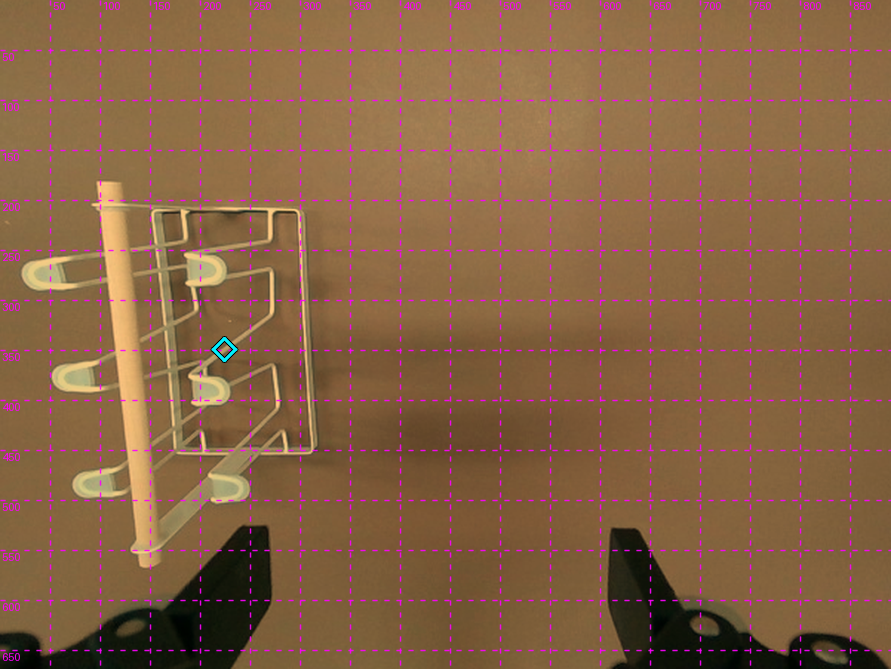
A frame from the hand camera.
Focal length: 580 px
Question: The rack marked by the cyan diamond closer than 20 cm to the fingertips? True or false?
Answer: false

